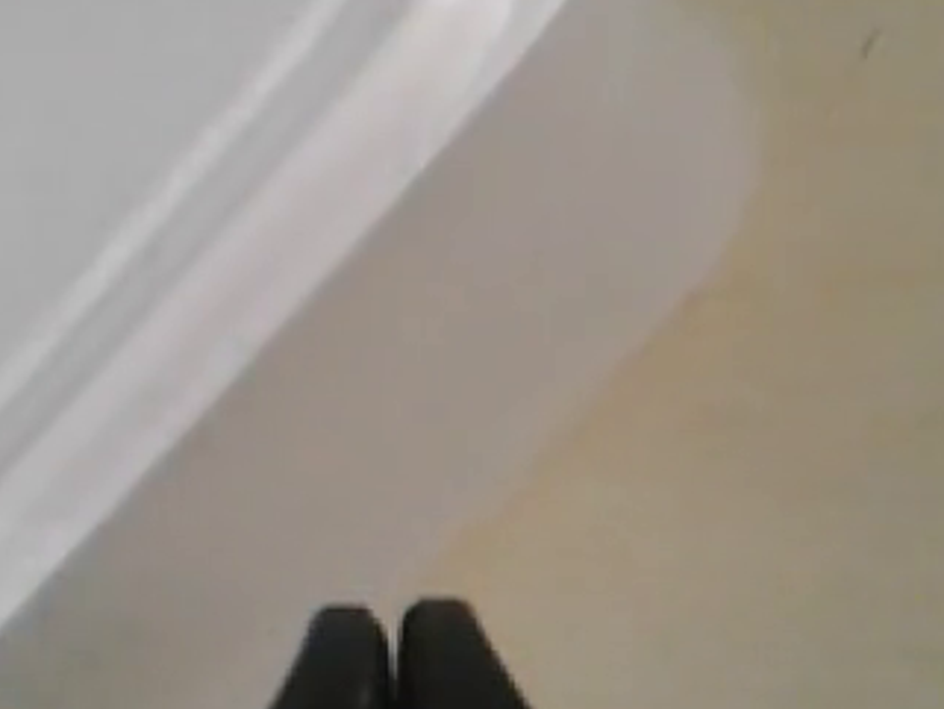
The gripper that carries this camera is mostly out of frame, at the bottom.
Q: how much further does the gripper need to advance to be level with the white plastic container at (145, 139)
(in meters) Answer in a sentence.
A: The forward offset of the white plastic container at (145, 139) from the gripper's fingertips along the gripper's pointing direction is 0.038 m.
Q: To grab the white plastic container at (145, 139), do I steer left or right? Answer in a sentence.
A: In the photo, the white plastic container at (145, 139) is found to the left of the gripper.
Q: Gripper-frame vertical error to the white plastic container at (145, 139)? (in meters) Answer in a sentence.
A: The up/down move of the end effector in its own frame that lines it up with the white plastic container at (145, 139) is 0.039 m up.
